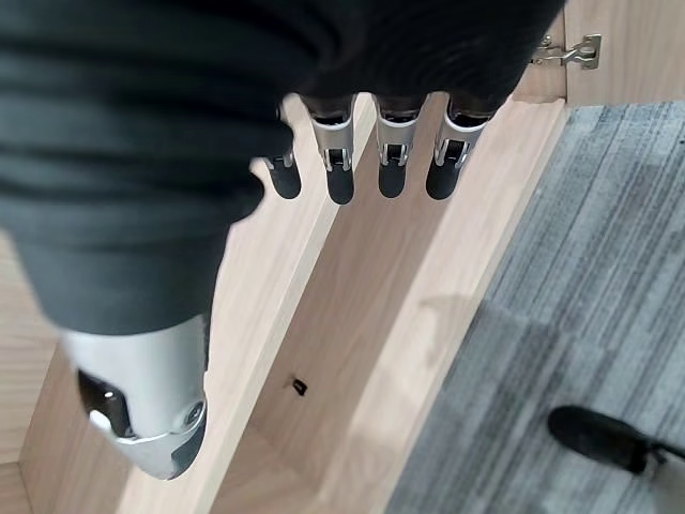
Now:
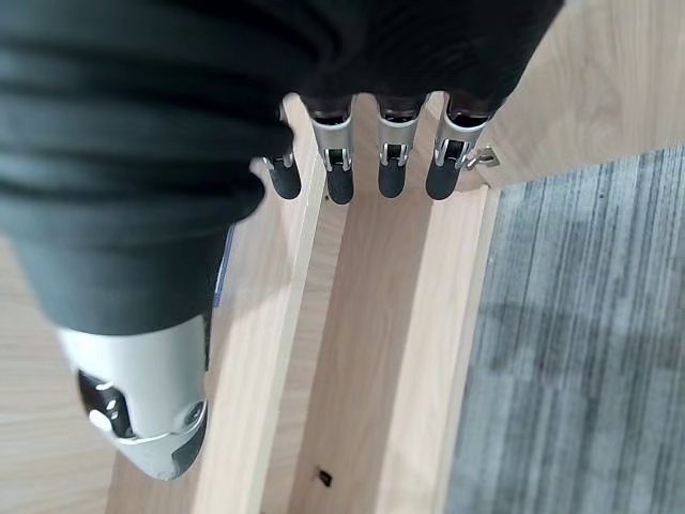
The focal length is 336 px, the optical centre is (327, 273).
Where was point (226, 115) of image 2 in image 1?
on the gripper
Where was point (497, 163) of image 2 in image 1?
[595, 64]
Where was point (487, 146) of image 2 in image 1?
[595, 34]
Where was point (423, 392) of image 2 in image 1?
[429, 317]
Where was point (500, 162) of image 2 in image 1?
[599, 63]
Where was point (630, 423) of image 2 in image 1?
[644, 380]
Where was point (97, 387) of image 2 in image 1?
on the gripper
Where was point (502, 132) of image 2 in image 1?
[627, 18]
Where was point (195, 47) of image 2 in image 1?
on the gripper
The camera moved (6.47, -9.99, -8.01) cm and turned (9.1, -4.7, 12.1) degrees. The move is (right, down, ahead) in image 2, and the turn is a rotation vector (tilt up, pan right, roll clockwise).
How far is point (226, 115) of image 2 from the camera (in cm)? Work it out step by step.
Match in image 1: it moves with the camera, so can't triangulate
Depth ≈ 5.1 cm
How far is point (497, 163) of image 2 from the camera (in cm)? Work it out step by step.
Match in image 1: (595, 64)
Lens distortion: small
With the camera's turn undone = (595, 64) rotated by (-9.1, 4.7, -12.1) degrees = (570, 71)
Parallax in y = 71 - 163 = -92 px
Pixels from centre = 71 - 273 = -202 px
Depth = (focal length * move down - pixels from centre * move ahead) / parallax = (336 * (-9.99) - (-202) * (-8.01)) / (-92) = (-3356.64 - 1618.02) / (-92) = -4974.66 / (-92) = 54.1 cm
